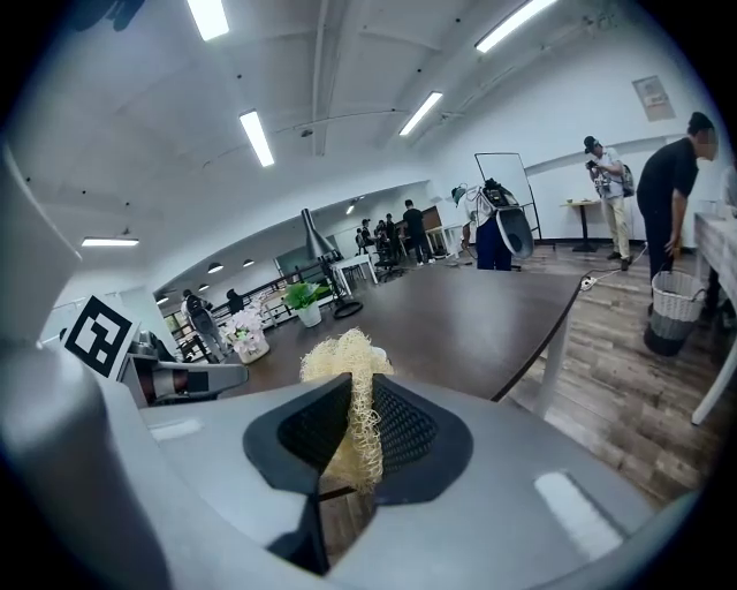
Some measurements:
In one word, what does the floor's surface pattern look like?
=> Wood
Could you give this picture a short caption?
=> Gripper at work in a busy room
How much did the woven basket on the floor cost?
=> I can't tell the basket's price from a photo.
how far is it pixel column 261, row 226 to the sponge located at column 347, row 352
In cm, please.
=> 415.9 cm
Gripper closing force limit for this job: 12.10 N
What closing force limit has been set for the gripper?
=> 12.10 N
Camera distance of the sponge located at column 347, row 352? In cm, please.
=> 11.9 cm
